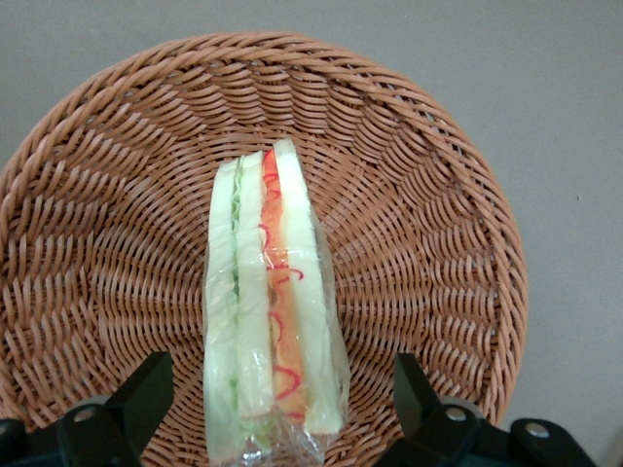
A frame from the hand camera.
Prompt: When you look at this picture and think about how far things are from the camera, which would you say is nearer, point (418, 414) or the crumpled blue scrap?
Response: I can't see the crumpled blue scrap here.

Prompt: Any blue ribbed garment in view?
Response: No.

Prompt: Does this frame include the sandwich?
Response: Yes.

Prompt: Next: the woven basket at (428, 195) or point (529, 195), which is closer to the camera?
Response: The woven basket at (428, 195).

